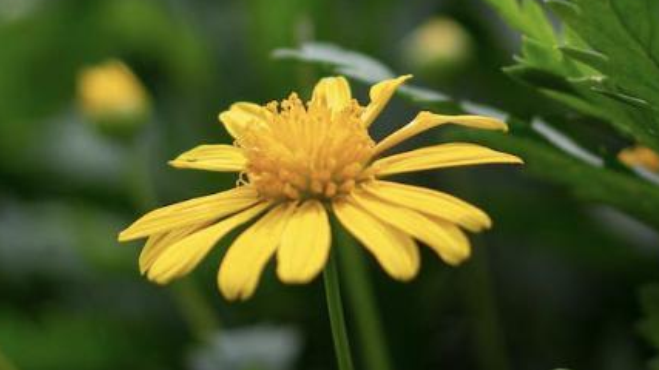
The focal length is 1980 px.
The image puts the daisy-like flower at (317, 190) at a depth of 24 cm.
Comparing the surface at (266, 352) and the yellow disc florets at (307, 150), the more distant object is the surface at (266, 352).
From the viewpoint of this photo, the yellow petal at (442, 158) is 23 cm away.
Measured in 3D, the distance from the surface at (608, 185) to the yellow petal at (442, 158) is 3 cm.
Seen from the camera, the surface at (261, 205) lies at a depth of 24 cm.
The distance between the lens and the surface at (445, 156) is 23 cm.
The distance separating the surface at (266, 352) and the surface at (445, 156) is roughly 11 cm.
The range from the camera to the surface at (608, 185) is 25 cm.
